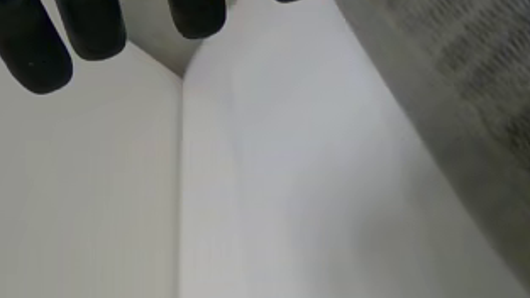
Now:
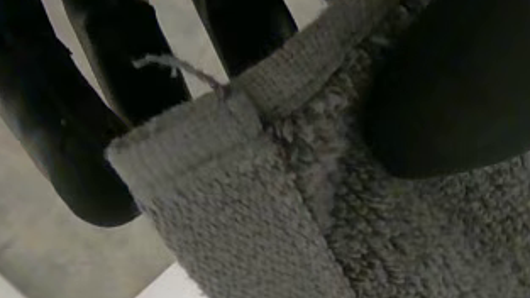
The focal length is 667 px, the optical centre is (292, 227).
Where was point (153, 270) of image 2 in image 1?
out of view
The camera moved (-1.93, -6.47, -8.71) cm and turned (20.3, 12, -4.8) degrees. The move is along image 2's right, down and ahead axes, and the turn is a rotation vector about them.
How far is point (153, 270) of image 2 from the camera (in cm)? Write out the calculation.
In image 1: out of view, so can't triangulate
Depth by eye ≈ 75.1 cm
